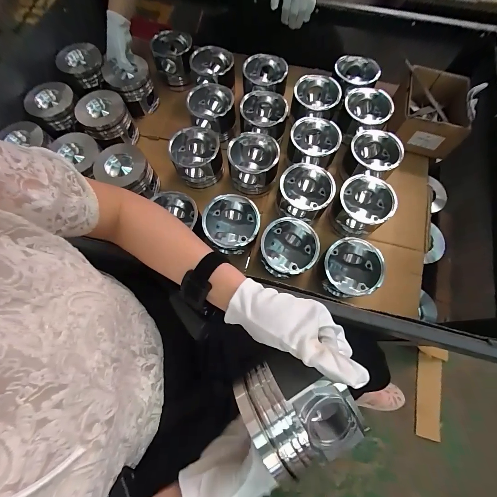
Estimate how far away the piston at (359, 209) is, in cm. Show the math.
Endpoints: (331, 206), (397, 206)
True size ≈ 14.6 cm
Apparent size = 397 - 331 = 66 px
Focal length ≈ 260 px
Distance from the camera = focal length × true size / apparent size = 260 × 14.6 / 66 = 57.5 cm
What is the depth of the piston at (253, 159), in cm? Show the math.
Endpoints: (252, 132), (252, 195)
True size ≈ 14.4 cm
Apparent size = 195 - 132 = 63 px
Distance from the camera = focal length × true size / apparent size = 260 × 14.4 / 63 = 59.4 cm
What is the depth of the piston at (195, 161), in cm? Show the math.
Endpoints: (195, 126), (195, 188)
True size ≈ 14.5 cm
Apparent size = 188 - 126 = 62 px
Distance from the camera = focal length × true size / apparent size = 260 × 14.5 / 62 = 60.8 cm
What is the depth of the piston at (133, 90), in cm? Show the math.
Endpoints: (132, 54), (151, 113)
True size ≈ 16.9 cm
Apparent size = √((151 - 132)² + (113 - 54)²) = 62 px
Distance from the camera = focal length × true size / apparent size = 260 × 16.9 / 62 = 70.9 cm
